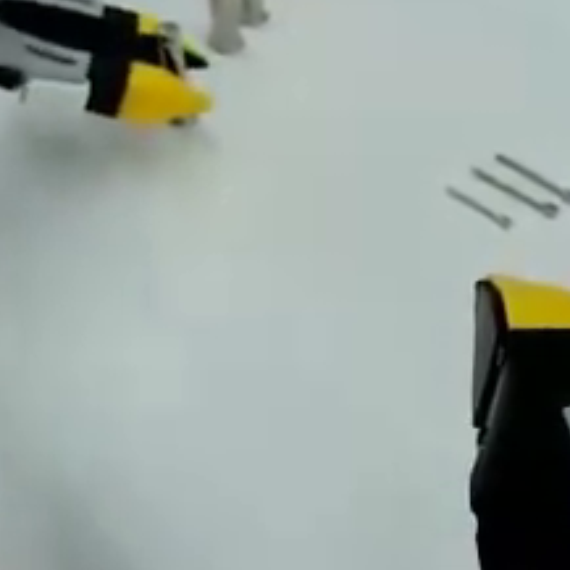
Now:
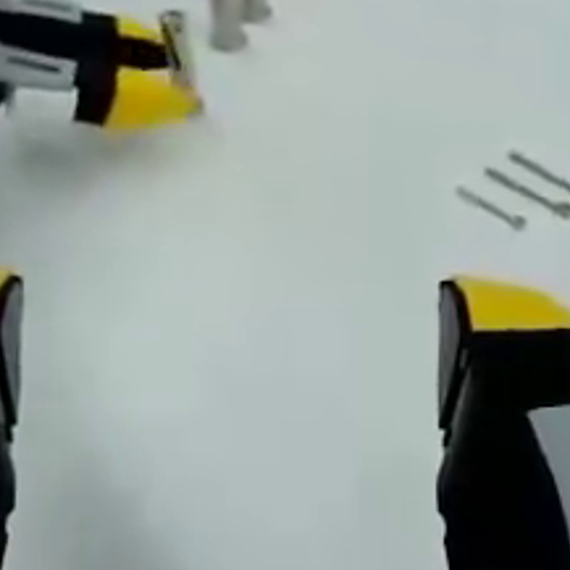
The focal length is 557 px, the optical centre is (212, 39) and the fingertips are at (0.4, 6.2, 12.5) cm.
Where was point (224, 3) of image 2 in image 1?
[222, 8]
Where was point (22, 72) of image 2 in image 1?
[38, 62]
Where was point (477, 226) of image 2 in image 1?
[468, 226]
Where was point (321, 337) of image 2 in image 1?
[321, 330]
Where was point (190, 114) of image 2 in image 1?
[199, 110]
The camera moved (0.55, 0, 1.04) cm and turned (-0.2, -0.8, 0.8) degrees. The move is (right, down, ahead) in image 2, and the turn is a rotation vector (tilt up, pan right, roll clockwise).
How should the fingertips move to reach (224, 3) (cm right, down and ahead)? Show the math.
In image 1: (222, 8)
Lens distortion: small
Without the rotation = (222, 8) rotated by (0.2, 0.8, -0.8) degrees = (229, 6)
Disparity in x = 229 - 224 = 5 px, too small to triangulate
Estimated depth ~ 36.3 cm
Right of the camera = (x - centre x) * depth / focal length = (224 - 212) * 36.3 / 557 = 0.8 cm
Down from the camera = (y - centre y) * depth / focal length = (3 - 39) * 36.3 / 557 = -2.3 cm
From the fingertips = (right, down, depth) - fingertips = (0.8, -2.3, 36.3) - (0.4, 6.2, 12.5) = (0.4, -8.5, 23.8) cm
Between the fingers? no
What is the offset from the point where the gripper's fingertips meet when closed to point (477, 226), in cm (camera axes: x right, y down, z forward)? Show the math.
In image 1: (468, 226)
Lens distortion: too large to triangulate
Estimated depth ~ 22.1 cm
Right of the camera ~ 11.9 cm
Down from the camera ~ 8.5 cm
From the fingertips = (right, down, depth) - fingertips = (11.9, 8.5, 22.1) - (0.4, 6.2, 12.5) = (11.5, 2.3, 9.6) cm
Between the fingers? no
